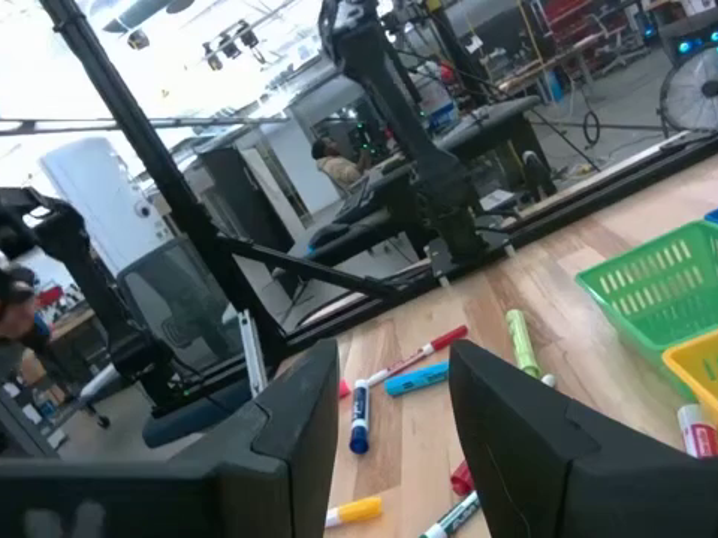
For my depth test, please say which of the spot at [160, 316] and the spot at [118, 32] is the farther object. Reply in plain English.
The spot at [118, 32] is the more distant one.

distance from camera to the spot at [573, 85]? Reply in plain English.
4.33 m.

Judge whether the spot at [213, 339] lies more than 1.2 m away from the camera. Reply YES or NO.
YES.

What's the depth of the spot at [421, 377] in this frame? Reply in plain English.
It's about 0.50 m away.

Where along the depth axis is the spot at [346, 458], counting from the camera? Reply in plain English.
Close to 0.46 m.

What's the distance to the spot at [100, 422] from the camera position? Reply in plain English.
Approximately 3.80 m.

